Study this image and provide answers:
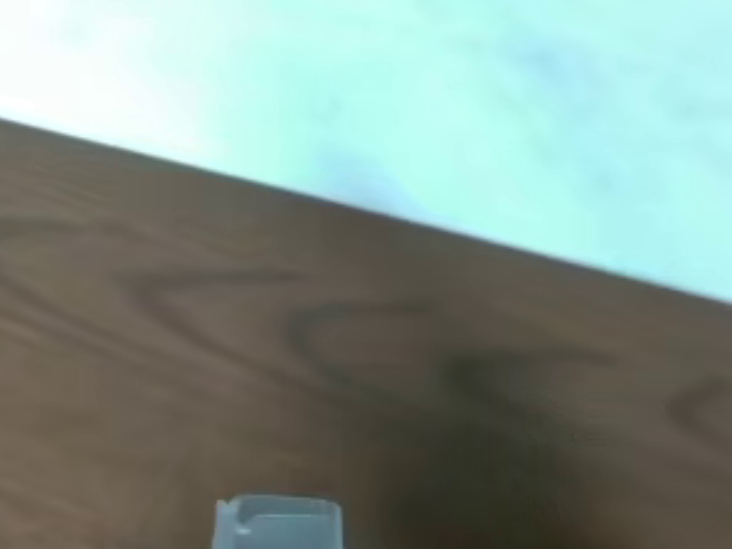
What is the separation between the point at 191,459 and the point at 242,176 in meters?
0.202

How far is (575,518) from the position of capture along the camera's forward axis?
1.479ft

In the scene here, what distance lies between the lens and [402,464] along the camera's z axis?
1.467 ft

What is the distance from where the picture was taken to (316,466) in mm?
435

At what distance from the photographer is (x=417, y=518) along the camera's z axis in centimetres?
43.1

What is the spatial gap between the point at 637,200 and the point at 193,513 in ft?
1.021

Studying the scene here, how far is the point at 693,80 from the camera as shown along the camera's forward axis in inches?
16.70

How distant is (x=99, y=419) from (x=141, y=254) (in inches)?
4.53

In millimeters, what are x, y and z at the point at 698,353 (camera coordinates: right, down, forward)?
(209, 52, 535)

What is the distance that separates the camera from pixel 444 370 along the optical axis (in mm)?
488

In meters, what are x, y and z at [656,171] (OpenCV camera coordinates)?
(0.160, -0.056, 0.475)

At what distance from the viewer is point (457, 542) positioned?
42.7cm

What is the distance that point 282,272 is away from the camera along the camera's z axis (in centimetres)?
50.5

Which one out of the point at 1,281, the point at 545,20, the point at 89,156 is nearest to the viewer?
the point at 545,20

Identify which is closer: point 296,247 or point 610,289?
point 296,247

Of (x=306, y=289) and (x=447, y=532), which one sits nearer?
(x=447, y=532)

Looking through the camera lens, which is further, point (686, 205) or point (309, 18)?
point (686, 205)

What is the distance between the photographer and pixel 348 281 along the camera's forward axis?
0.511 meters

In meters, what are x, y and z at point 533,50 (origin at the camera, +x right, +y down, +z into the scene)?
(0.082, -0.112, 0.425)

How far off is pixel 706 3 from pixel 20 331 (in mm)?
387

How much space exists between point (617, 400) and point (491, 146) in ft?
0.562

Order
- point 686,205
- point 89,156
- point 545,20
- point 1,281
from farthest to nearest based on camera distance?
point 89,156 → point 686,205 → point 1,281 → point 545,20

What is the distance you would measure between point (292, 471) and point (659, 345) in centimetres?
25.5
